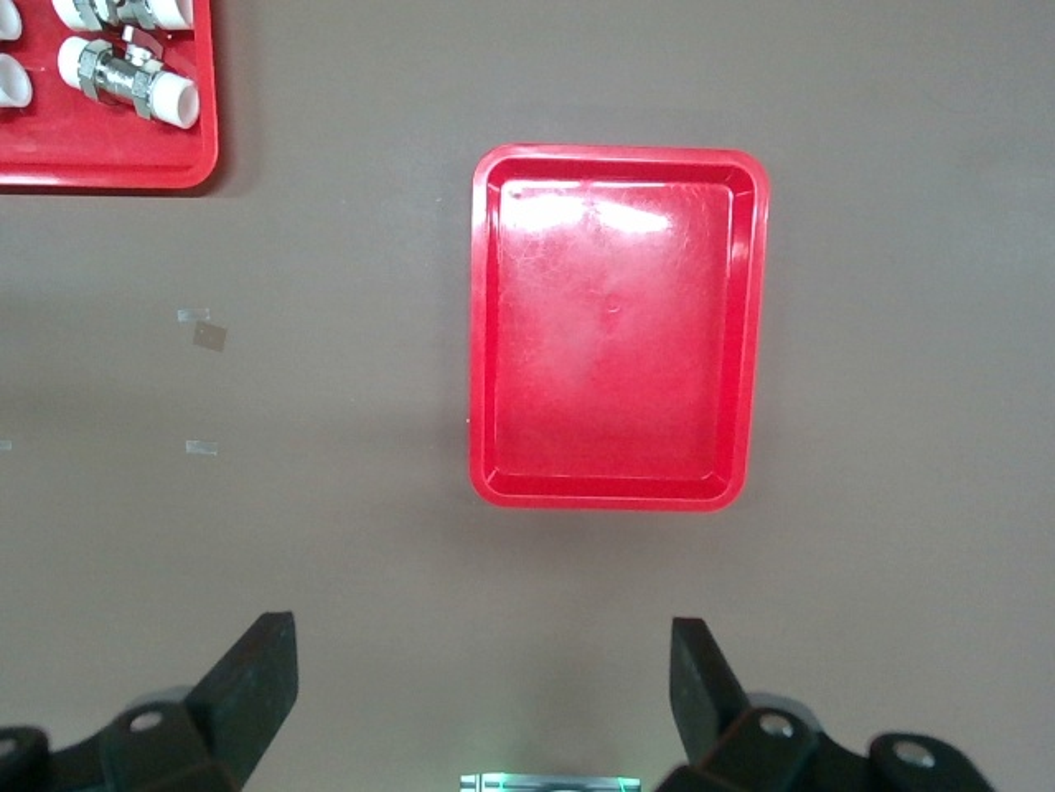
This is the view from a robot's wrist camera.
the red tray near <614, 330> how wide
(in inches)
Just about 10.4 inches.

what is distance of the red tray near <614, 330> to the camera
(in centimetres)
The depth is 61.4 centimetres.

